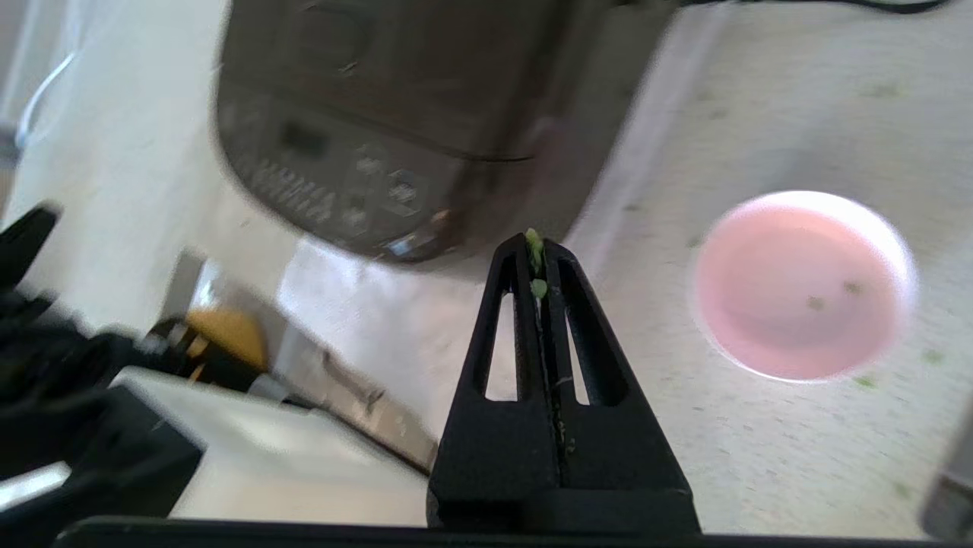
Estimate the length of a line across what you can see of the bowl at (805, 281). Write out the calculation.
Actual size ~ 12.6 cm
Edges: (805, 191), (805, 382)
Apparent size = 382 - 191 = 191 px
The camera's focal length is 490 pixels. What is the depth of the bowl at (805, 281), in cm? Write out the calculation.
Depth = focal length * actual size / apparent size = 490 * 12.6 / 191 = 32.3 cm
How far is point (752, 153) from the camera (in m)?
0.366
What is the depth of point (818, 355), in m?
0.328
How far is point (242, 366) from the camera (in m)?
0.580
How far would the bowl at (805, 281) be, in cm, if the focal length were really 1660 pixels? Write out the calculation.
Depth = focal length * actual size / apparent size = 1660 * 12.6 / 191 = 109.5 cm
